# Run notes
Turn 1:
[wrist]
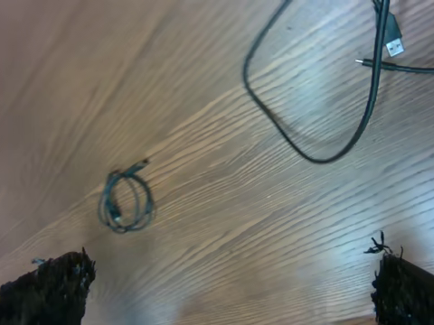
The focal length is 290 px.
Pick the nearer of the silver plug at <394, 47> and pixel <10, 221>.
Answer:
silver plug at <394, 47>
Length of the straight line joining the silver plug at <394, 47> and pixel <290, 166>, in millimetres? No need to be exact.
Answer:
162
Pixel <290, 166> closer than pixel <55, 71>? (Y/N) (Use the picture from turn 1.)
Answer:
Y
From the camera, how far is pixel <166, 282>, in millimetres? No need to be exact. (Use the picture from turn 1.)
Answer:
530
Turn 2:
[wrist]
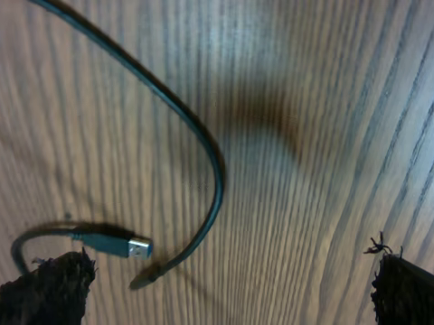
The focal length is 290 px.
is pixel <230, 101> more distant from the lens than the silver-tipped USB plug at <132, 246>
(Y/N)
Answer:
N
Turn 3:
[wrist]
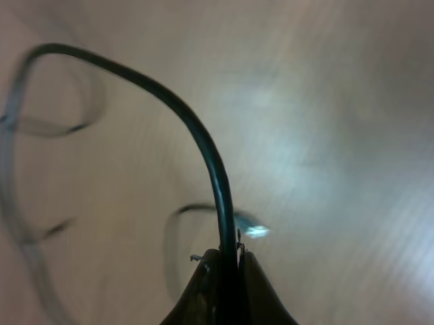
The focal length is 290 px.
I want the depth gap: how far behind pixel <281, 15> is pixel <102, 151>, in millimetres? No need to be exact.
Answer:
107
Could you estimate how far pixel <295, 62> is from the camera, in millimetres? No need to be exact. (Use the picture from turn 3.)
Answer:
281
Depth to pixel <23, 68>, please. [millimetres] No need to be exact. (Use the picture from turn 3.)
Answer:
401
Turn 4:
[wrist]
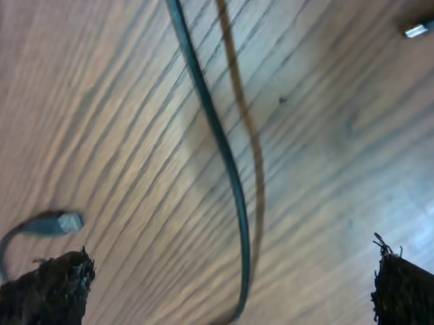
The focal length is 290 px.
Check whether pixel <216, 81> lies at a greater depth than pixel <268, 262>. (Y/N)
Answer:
N
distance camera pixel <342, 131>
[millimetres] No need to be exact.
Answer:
142
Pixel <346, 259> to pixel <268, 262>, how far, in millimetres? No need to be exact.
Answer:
47
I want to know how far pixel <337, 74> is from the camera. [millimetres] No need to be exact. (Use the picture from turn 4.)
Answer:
133
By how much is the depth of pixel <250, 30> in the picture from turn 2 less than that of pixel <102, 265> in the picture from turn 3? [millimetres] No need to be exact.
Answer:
307
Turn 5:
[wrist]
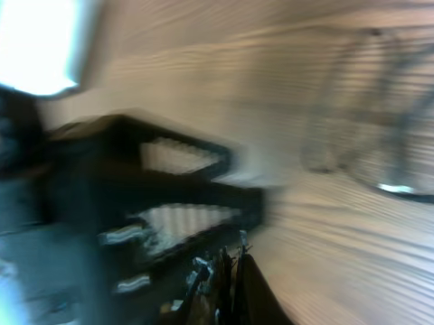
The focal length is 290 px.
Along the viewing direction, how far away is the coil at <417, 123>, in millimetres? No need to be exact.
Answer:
193
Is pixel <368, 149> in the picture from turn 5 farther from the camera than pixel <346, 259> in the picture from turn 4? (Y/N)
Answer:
Y
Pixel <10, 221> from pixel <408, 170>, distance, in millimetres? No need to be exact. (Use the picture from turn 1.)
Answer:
796
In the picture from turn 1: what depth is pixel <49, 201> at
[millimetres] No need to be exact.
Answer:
602
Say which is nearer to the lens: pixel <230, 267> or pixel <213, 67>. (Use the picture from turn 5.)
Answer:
pixel <230, 267>
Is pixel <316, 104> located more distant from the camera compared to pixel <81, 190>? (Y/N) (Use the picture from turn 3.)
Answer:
N
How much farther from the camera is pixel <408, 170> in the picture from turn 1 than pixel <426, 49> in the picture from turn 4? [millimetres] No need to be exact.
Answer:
172
